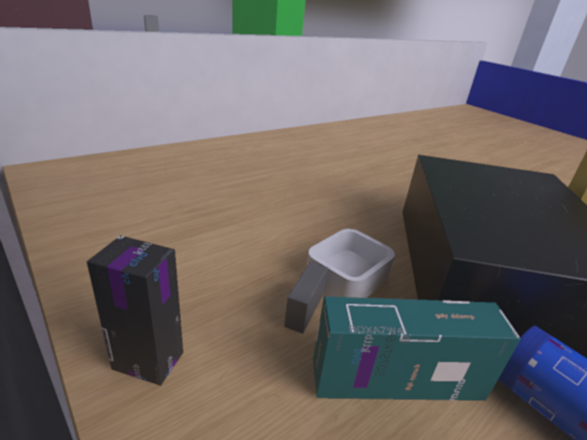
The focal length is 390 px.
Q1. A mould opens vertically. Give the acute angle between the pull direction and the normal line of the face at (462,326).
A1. 0°

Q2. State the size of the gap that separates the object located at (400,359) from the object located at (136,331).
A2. 115 mm

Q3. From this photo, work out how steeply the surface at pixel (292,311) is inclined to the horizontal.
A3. 90°

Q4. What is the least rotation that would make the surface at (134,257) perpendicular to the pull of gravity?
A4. 0°

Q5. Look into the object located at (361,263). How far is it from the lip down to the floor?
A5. 28 mm

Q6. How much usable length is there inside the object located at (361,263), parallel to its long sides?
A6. 76 mm

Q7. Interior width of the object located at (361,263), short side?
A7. 62 mm

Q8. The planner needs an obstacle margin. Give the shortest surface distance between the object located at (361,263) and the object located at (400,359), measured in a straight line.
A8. 72 mm

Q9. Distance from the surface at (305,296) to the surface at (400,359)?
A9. 103 mm

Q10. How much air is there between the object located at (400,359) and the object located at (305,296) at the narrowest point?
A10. 30 mm

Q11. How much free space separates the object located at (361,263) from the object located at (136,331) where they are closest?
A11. 158 mm

